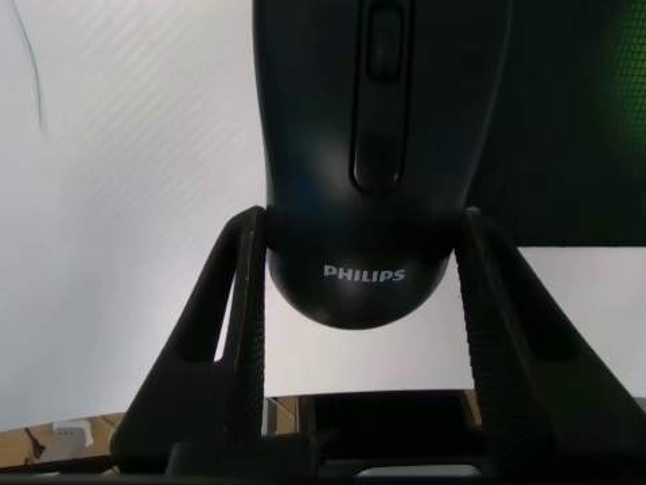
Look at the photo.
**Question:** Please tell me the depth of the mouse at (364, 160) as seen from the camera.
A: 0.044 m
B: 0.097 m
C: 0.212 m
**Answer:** B

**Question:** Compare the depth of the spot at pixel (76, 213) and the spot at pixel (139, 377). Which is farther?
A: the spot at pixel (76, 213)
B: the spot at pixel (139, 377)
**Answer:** B

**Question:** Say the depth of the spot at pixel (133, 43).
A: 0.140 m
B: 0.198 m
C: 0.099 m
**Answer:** B

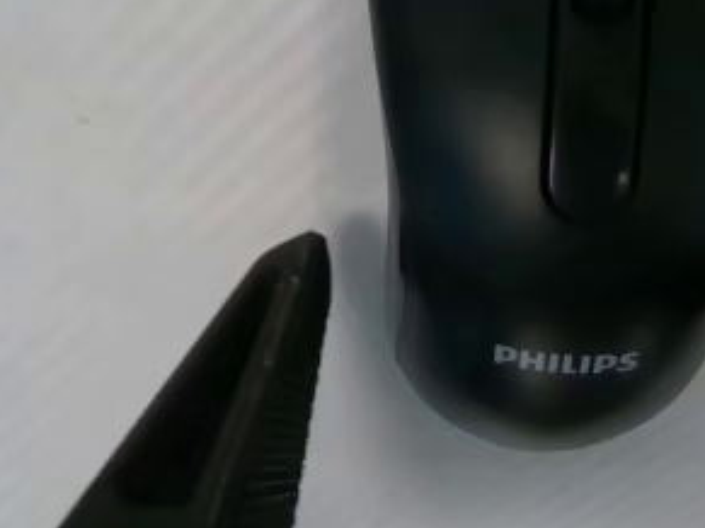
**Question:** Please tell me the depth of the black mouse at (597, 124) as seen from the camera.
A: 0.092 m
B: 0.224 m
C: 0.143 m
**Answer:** A

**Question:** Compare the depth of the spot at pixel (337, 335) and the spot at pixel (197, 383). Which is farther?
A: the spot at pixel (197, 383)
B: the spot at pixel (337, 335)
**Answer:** B

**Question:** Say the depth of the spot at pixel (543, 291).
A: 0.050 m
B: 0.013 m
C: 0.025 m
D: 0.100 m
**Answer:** D

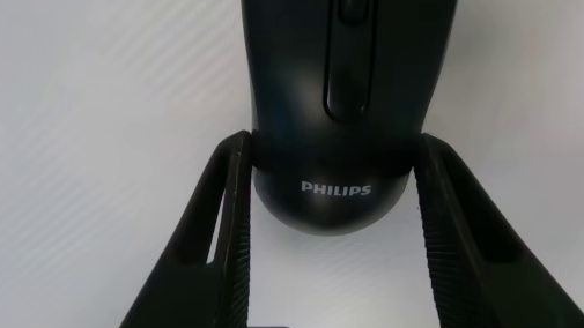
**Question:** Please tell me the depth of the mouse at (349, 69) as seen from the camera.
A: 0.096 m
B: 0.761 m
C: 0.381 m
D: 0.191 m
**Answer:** A

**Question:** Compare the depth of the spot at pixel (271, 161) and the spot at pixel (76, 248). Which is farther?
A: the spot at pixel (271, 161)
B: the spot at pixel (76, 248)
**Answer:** B

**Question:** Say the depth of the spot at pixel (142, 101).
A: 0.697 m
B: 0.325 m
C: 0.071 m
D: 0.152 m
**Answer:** D

